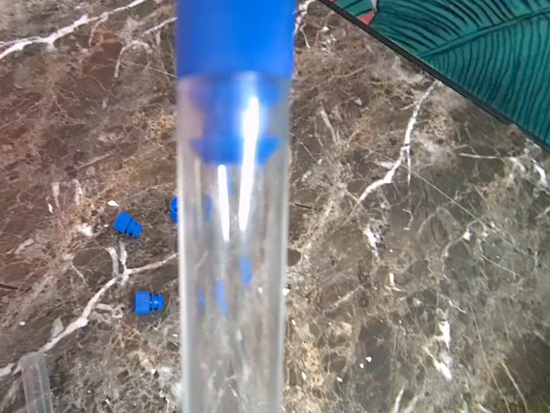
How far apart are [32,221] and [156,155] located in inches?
4.63

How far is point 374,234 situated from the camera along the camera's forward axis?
37.9 cm

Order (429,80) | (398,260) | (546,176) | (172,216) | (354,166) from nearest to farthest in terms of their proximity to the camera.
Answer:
(172,216) → (398,260) → (354,166) → (546,176) → (429,80)

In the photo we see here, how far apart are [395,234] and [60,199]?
0.295m

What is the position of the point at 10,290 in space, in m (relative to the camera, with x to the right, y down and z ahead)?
(-0.195, 0.058, 0.273)

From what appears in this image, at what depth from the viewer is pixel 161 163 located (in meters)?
0.359

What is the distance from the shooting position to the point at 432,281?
1.214 ft

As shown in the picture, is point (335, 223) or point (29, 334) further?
point (335, 223)

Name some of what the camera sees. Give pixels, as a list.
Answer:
- clear test tube (231, 316)
- blue stopper (236, 25)

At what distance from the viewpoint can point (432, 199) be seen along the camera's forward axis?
41.5 cm

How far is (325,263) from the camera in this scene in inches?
13.87

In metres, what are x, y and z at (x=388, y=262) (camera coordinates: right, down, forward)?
(0.096, 0.047, 0.368)

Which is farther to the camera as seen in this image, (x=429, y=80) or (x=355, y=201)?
(x=429, y=80)

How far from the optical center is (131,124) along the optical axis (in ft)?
1.217

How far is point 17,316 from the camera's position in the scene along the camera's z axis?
26.6 cm

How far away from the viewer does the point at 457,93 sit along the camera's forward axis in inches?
19.72

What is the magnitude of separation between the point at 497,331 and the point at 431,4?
0.378 meters

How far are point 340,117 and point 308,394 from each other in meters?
0.262
